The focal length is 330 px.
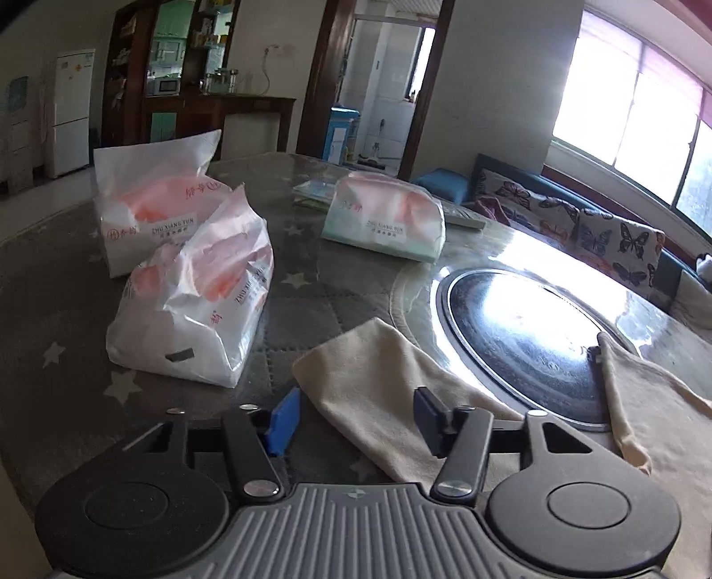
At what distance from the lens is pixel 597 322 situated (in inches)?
13.23

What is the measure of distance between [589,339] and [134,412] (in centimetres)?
40.7

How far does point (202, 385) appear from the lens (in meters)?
0.164

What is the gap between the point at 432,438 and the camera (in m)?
0.098

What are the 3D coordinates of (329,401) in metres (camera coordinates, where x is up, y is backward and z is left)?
(-0.046, -0.167, 0.014)

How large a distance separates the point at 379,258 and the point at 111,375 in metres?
0.260

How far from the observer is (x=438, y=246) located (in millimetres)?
317

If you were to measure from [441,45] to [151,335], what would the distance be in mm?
2144

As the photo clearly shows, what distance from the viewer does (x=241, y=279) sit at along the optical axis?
0.638 ft

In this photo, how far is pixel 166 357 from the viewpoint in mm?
144

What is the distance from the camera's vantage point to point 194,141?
0.728 ft

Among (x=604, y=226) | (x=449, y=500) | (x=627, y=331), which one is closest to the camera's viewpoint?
(x=449, y=500)

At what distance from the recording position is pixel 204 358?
0.154 meters

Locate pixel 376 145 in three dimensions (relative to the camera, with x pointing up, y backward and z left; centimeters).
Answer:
(215.3, -386.7, -25.0)

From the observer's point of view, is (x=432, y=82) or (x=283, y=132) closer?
(x=432, y=82)

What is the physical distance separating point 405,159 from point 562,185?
105.9cm

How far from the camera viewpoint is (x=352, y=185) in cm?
31.3

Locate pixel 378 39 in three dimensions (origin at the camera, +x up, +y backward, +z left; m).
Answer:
(3.272, -2.949, -0.249)

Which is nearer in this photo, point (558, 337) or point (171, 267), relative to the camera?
point (171, 267)

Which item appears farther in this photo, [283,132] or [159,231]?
[283,132]

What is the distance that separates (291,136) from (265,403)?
7.828ft

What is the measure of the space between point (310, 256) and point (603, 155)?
9.192 feet

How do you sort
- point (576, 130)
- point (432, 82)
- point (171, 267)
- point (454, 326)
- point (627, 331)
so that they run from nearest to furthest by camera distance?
1. point (171, 267)
2. point (454, 326)
3. point (627, 331)
4. point (432, 82)
5. point (576, 130)
